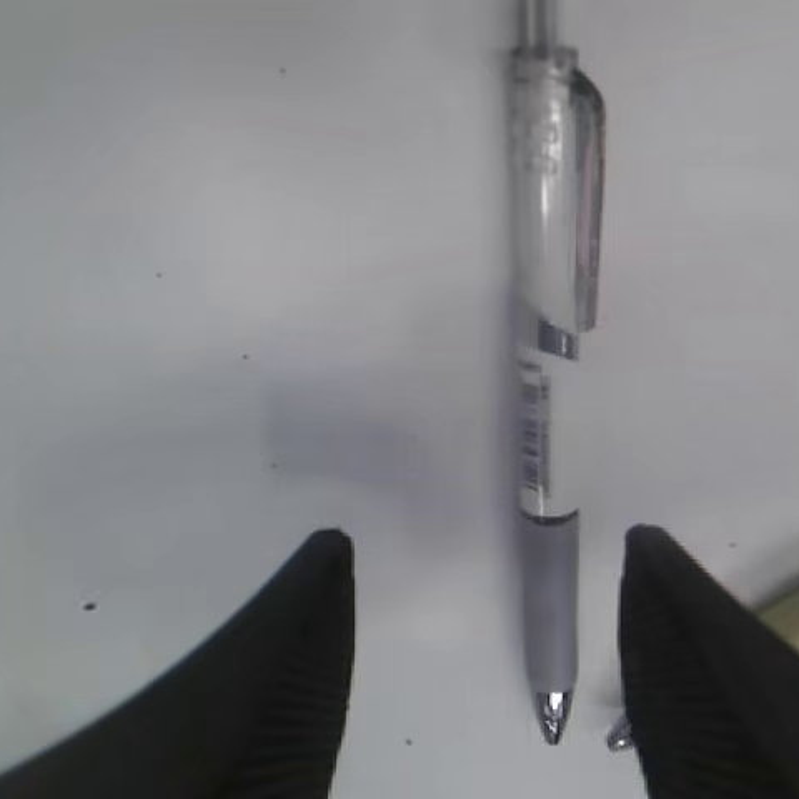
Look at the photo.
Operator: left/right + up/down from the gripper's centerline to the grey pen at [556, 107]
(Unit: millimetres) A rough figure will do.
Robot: 11 millimeters right, 65 millimeters up
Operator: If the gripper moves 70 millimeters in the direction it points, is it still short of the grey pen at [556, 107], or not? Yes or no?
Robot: no
